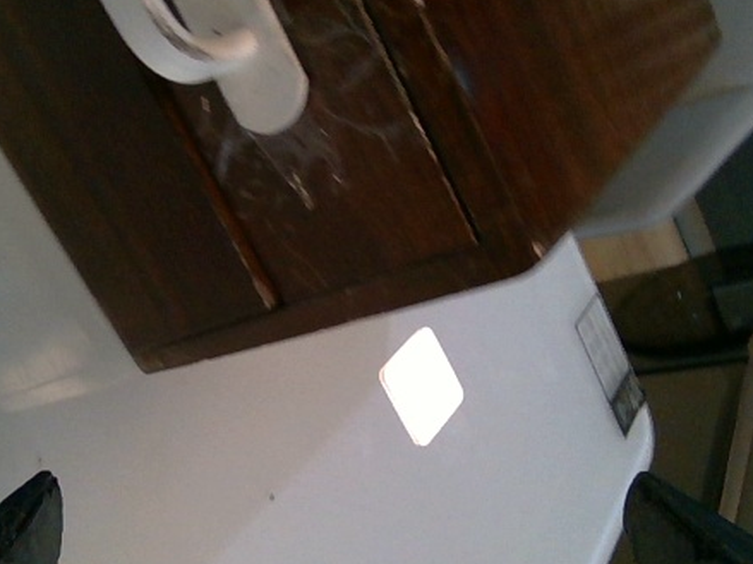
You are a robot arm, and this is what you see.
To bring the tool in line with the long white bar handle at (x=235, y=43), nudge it left.
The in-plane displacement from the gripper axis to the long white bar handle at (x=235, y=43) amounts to 21 mm left and 48 mm up.
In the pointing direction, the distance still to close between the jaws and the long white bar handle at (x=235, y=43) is 117 mm.
